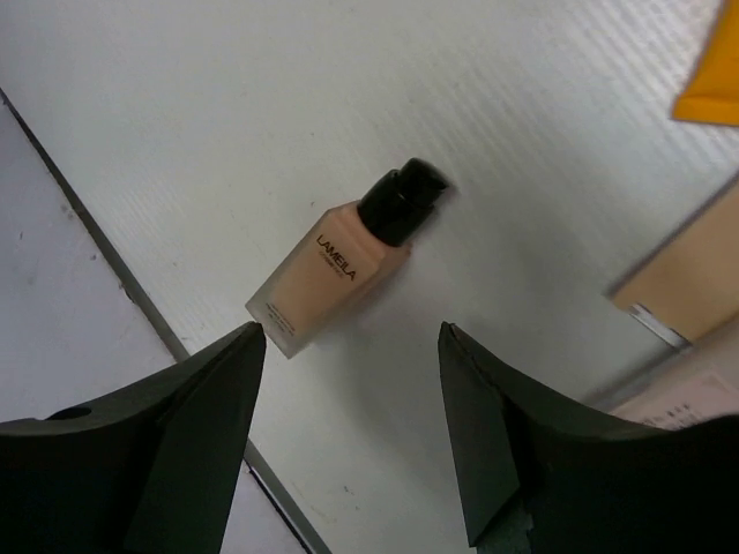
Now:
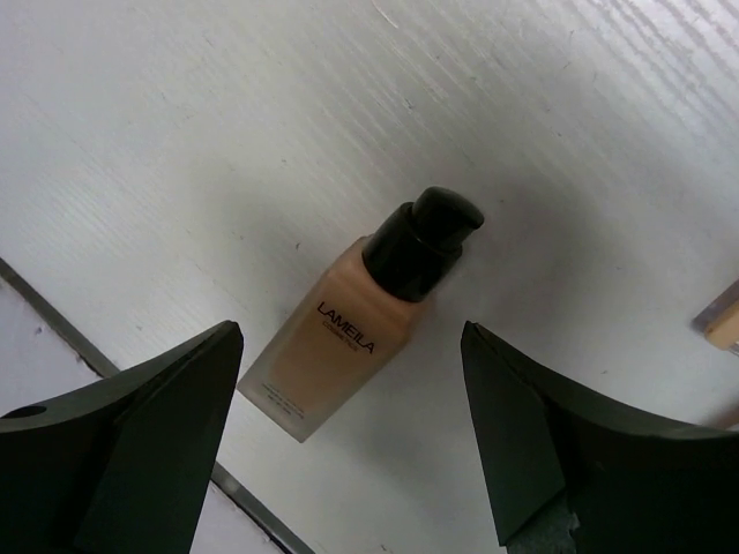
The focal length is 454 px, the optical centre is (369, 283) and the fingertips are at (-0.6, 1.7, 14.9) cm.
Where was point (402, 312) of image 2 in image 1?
[380, 250]
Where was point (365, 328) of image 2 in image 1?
[350, 259]
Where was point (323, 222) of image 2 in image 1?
[335, 185]
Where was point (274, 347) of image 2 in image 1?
[279, 273]
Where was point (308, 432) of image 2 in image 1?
[296, 349]
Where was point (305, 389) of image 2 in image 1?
[298, 309]
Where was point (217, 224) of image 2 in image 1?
[253, 181]
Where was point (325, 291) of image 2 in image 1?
[324, 227]
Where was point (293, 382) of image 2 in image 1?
[290, 302]
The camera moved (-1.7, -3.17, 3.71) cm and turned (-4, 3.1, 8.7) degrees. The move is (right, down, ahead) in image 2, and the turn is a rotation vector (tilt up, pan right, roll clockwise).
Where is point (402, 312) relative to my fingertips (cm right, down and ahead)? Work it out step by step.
Match in image 1: (380, 250)
Lens distortion: small
Without the rotation = (380, 250) rotated by (4, -3.1, -8.7) degrees = (348, 219)
Shift in y = 219 - 312 = -93 px
Pixels from centre = 219 - 283 = -64 px
Depth = (focal length * move down - pixels from centre * move ahead) / shift = (454 * (-3.17) - (-64) * 3.71) / (-93) = (-1439.18 - (-237.44)) / (-93) = -1201.74 / (-93) = 12.9 cm
Right of the camera = (x - centre x) * depth / focal length = (402 - 369) * 12.9 / 454 = 0.9 cm
Down from the camera = (y - centre y) * depth / focal length = (312 - 283) * 12.9 / 454 = 0.8 cm
From the fingertips = (right, down, depth) - fingertips = (0.9, 0.8, 12.9) - (-0.6, 1.7, 14.9) = (1.5, -0.9, -2.0) cm
If I closed now, would that point be between the fingertips? no
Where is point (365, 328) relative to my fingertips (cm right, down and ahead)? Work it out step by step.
Match in image 1: (350, 259)
Lens distortion: small
Without the rotation = (350, 259) rotated by (4, -3.1, -8.7) degrees = (319, 232)
Shift in y = 232 - 328 = -96 px
Pixels from centre = 232 - 283 = -51 px
Depth = (focal length * move down - pixels from centre * move ahead) / shift = (454 * (-3.17) - (-51) * 3.71) / (-96) = (-1439.18 - (-189.21)) / (-96) = -1249.97 / (-96) = 13.0 cm
Right of the camera = (x - centre x) * depth / focal length = (365 - 369) * 13.0 / 454 = -0.1 cm
Down from the camera = (y - centre y) * depth / focal length = (328 - 283) * 13.0 / 454 = 1.3 cm
From the fingertips = (right, down, depth) - fingertips = (-0.1, 1.3, 13.0) - (-0.6, 1.7, 14.9) = (0.5, -0.4, -1.9) cm
If I closed now, would that point be between the fingertips? maybe
